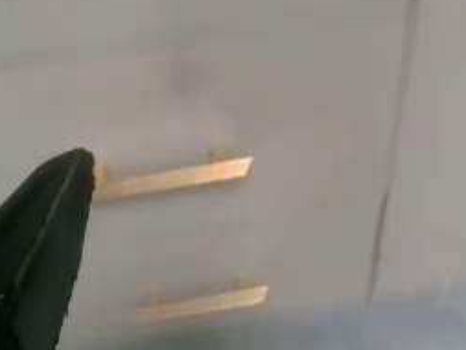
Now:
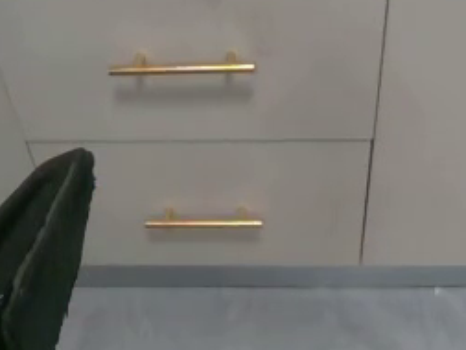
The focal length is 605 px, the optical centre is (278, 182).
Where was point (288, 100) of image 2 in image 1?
[286, 175]
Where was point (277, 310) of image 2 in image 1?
out of view
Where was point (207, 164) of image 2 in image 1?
[196, 247]
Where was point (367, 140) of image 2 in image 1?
[378, 194]
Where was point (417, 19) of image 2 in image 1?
[437, 74]
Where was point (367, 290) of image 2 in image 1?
[381, 321]
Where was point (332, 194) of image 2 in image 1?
[339, 246]
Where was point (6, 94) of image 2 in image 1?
out of view
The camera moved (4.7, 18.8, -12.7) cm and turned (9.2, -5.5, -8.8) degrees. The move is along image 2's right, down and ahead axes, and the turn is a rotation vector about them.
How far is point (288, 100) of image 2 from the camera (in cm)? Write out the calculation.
In image 1: (286, 175)
Lens distortion: small
Without the rotation = (286, 175) rotated by (-9.2, 5.5, 8.8) degrees = (338, 279)
Parallax in y = 279 − 100 = 179 px
Pixels from centre = 279 − 182 = 97 px
Depth = (focal length × move down − pixels from centre × move ahead) / parallax = (605 × 18.8 − 97 × (-12.7)) / 179 = (11374 − (-1231.9)) / 179 = 12605.9 / 179 = 70.4 cm
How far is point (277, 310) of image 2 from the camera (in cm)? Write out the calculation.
In image 1: out of view, so can't triangulate
Depth by eye ≈ 88.8 cm
